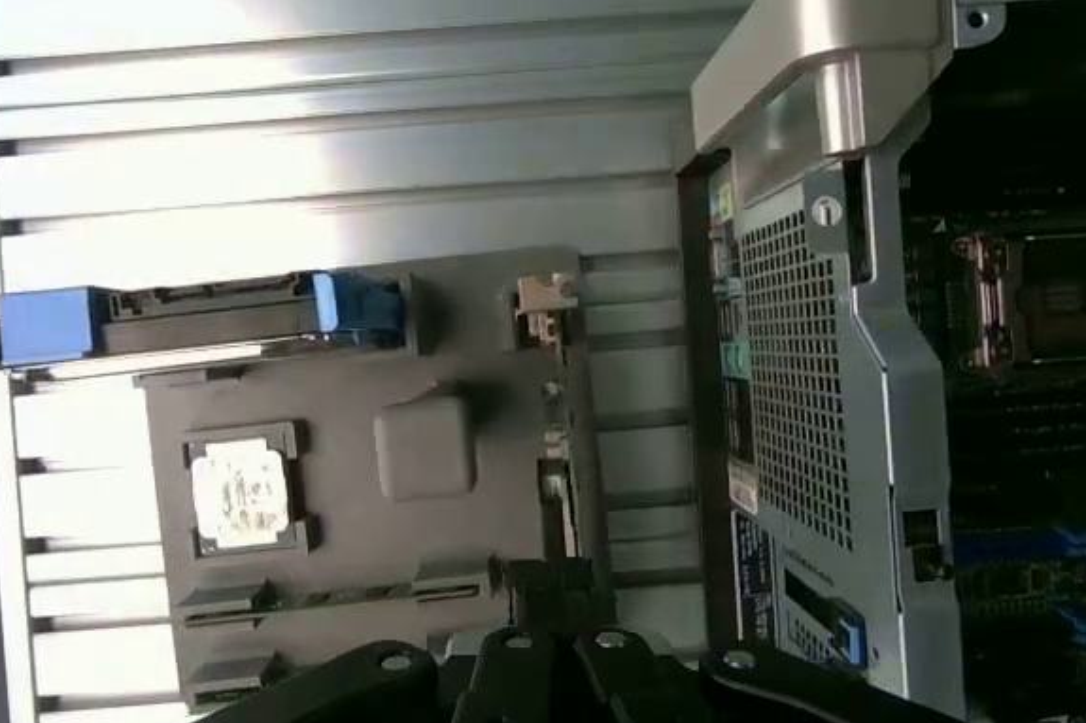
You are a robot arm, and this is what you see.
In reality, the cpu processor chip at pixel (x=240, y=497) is 44 millimetres wide.
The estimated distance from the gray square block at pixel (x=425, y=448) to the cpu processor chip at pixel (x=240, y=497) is 163 millimetres.
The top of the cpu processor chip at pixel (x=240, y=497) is 21 millimetres above the tabletop.
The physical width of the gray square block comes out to 29 millimetres.
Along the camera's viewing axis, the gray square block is 226 millimetres out.
